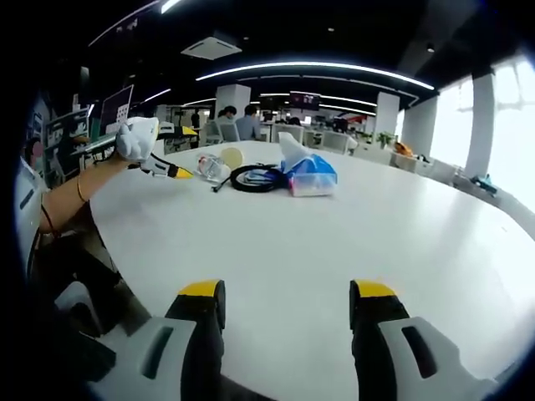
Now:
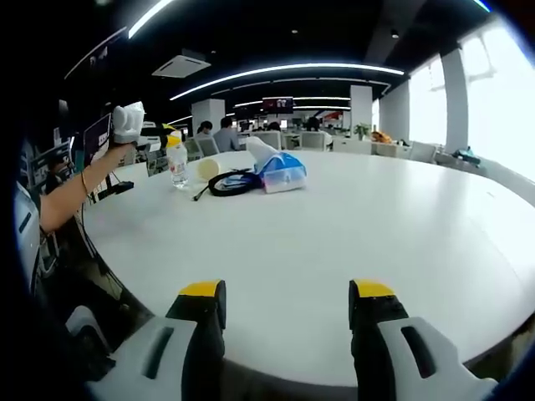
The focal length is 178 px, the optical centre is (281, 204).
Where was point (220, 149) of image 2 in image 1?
[240, 136]
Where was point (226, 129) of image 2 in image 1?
[250, 116]
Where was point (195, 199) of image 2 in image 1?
[214, 190]
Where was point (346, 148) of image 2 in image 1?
[367, 154]
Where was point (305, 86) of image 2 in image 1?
[334, 86]
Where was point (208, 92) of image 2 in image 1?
[235, 77]
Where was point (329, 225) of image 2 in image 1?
[359, 245]
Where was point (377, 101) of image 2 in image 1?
[403, 112]
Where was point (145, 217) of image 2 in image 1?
[157, 202]
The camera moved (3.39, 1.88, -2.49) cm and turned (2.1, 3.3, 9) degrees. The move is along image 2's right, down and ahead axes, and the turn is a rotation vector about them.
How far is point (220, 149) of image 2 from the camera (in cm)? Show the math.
Match in image 1: (240, 136)
Lens distortion: too large to triangulate
Depth by eye ≈ 268.9 cm
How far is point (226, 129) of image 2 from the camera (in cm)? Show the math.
Match in image 1: (250, 116)
Lens distortion: too large to triangulate
Depth by eye ≈ 278.2 cm
